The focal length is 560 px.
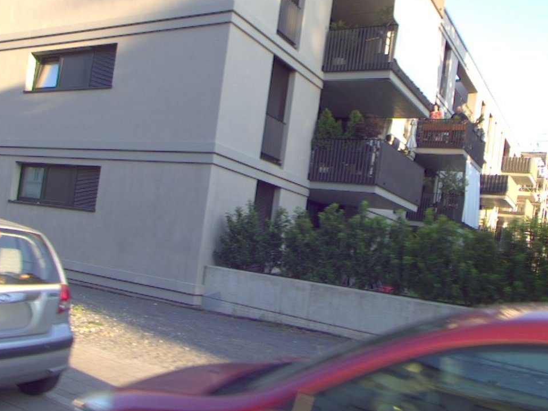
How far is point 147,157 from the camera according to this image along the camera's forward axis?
12674 mm

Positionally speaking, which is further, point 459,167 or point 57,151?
point 459,167

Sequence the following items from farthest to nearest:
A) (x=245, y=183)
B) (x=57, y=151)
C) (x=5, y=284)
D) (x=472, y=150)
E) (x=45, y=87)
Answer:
(x=472, y=150)
(x=45, y=87)
(x=57, y=151)
(x=245, y=183)
(x=5, y=284)

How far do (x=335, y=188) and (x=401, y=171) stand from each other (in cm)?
212

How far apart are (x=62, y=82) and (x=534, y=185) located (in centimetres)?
3761

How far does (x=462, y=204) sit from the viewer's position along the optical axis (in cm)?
2232

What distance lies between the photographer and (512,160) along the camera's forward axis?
40362 millimetres

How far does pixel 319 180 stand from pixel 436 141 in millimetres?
9649

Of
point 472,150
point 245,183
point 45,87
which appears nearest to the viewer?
point 245,183

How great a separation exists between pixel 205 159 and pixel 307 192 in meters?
4.22

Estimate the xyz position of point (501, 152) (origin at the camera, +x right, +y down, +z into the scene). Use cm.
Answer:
(1621, -361, 4012)

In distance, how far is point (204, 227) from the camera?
1163 centimetres

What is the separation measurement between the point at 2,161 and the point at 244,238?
8214 mm

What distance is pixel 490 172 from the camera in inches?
1483

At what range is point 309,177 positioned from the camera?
50.5ft

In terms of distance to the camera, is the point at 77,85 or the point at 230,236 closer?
the point at 230,236

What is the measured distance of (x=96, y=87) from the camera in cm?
1413

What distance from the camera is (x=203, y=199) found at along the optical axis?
11.7m

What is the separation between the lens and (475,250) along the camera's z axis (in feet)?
30.3

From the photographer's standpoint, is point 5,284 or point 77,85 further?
point 77,85

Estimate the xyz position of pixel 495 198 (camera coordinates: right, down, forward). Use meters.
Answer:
(12.73, -0.34, 32.22)

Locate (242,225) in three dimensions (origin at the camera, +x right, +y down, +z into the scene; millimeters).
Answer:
(-641, 399, 11593)

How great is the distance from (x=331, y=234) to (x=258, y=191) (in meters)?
3.49
